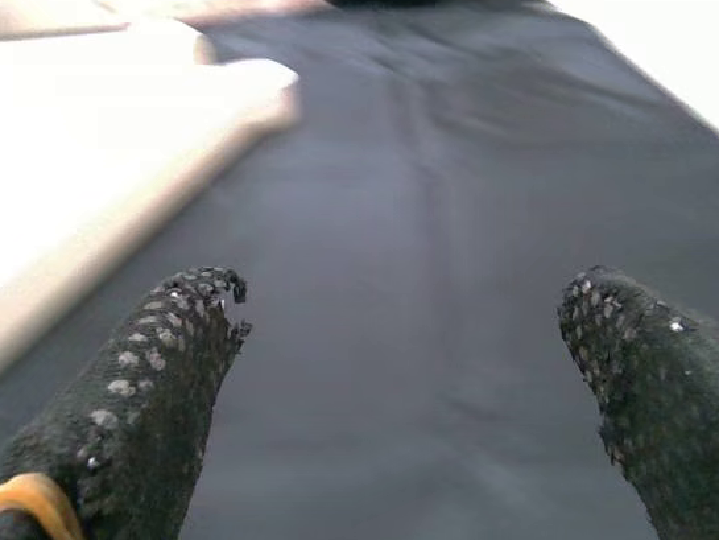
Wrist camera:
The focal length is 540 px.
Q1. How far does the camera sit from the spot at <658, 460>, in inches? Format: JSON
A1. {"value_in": 2.8}

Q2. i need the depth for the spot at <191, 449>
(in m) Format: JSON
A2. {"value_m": 0.076}

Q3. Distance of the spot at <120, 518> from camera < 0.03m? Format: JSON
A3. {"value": false}

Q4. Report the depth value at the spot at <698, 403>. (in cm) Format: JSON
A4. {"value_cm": 6.5}

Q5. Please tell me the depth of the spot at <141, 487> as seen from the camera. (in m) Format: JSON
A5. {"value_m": 0.061}

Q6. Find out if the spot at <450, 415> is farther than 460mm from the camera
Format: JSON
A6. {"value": false}

